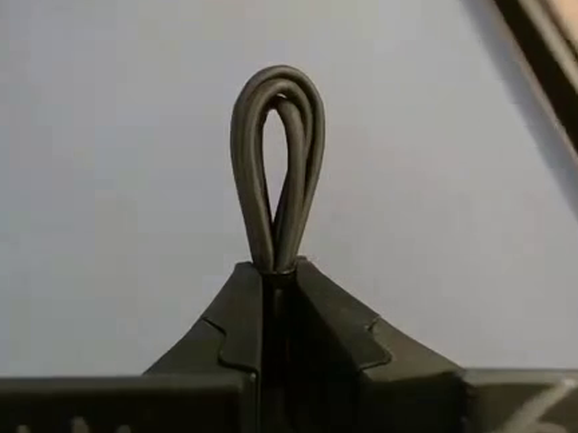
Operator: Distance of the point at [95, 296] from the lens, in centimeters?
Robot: approximately 19.1 cm
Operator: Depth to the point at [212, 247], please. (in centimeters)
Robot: approximately 20.6 cm
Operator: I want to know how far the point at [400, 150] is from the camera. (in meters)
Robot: approximately 0.235 m
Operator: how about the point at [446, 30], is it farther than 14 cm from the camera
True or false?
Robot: true
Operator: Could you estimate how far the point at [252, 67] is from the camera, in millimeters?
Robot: approximately 243 mm
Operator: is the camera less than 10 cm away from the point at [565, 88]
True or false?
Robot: false
